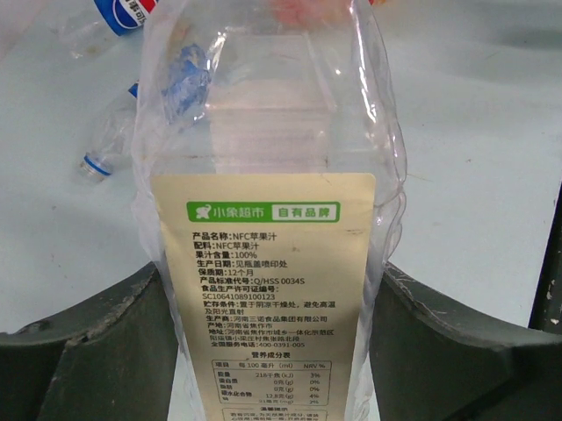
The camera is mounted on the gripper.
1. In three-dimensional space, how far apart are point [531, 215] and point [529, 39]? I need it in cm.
18.3 centimeters
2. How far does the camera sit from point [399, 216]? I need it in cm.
31.4 centimeters
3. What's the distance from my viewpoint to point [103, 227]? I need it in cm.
38.5 centimeters
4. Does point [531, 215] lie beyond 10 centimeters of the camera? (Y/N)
Y
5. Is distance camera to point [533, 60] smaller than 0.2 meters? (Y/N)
N
